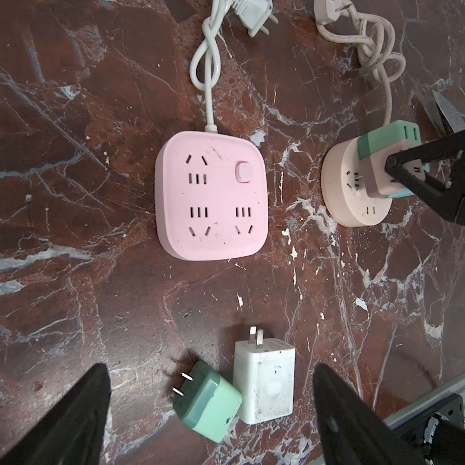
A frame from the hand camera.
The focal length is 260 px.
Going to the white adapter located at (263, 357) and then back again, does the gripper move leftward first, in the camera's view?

no

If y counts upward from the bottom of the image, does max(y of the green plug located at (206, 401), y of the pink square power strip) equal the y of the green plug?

no

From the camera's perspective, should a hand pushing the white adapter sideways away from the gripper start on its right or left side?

left

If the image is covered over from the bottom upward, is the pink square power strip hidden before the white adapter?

no

